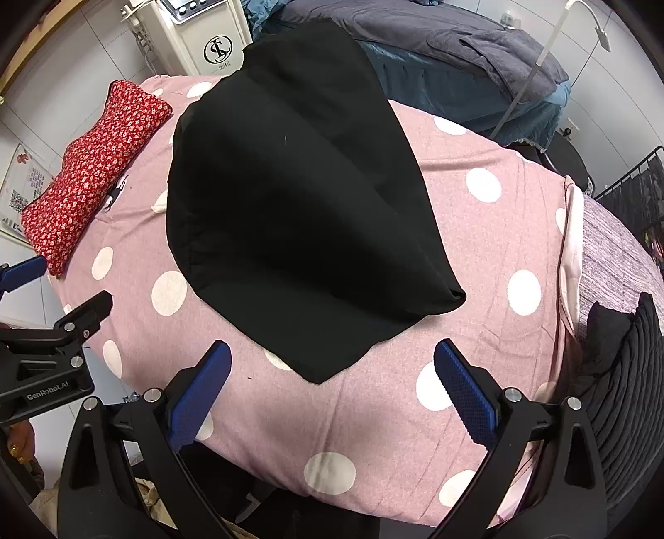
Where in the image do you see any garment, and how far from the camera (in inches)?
(290, 199), 7.0 inches

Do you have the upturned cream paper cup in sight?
No

